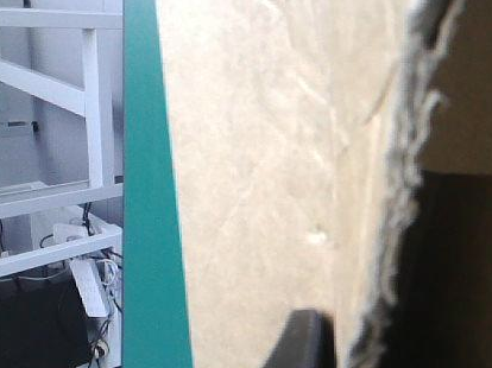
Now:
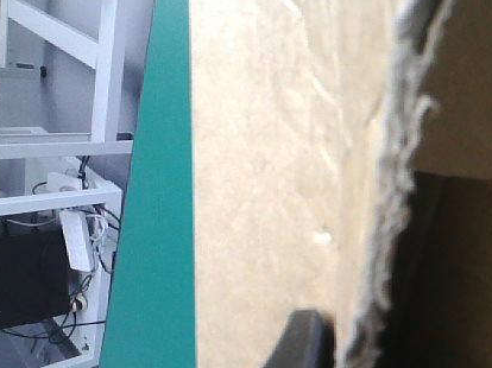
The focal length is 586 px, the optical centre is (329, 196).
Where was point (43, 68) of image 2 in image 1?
[34, 123]
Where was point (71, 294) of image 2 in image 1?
[92, 342]
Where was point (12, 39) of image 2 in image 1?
[1, 99]
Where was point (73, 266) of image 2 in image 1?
[89, 313]
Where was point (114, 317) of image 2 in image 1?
[127, 355]
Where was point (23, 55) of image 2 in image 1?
[13, 113]
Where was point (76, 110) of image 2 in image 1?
[72, 160]
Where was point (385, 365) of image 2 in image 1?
on the gripper
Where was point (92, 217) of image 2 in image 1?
[101, 262]
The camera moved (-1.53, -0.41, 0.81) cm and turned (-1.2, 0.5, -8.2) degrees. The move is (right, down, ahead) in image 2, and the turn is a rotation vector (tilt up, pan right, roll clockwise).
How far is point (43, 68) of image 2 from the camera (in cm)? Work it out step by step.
In image 1: (34, 123)
Lens distortion: small
Corrected for the turn = (34, 123) rotated by (1.2, -0.5, 8.2) degrees = (41, 68)
Shift in x = 41 - 43 = -2 px, too small to triangulate
Estimated depth: about 313.2 cm
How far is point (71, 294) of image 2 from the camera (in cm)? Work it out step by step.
In image 1: (92, 342)
Lens distortion: small
Corrected for the turn = (92, 342) rotated by (1.2, -0.5, 8.2) degrees = (70, 294)
Shift in x = 70 - 71 = -1 px, too small to triangulate
Estimated depth: about 279.4 cm
